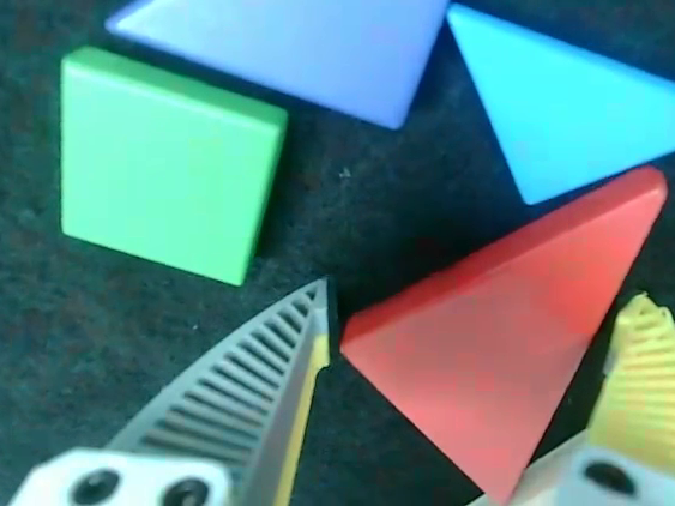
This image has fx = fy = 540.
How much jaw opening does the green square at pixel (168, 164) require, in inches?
1.4 inches

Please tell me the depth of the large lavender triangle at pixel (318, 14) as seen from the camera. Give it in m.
0.075 meters

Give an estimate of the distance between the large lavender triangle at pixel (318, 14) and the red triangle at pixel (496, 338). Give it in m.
0.071 meters

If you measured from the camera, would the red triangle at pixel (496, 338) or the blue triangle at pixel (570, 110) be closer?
the blue triangle

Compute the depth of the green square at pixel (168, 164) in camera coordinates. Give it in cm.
9.2 centimeters

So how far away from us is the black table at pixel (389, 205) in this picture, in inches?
4.2 inches

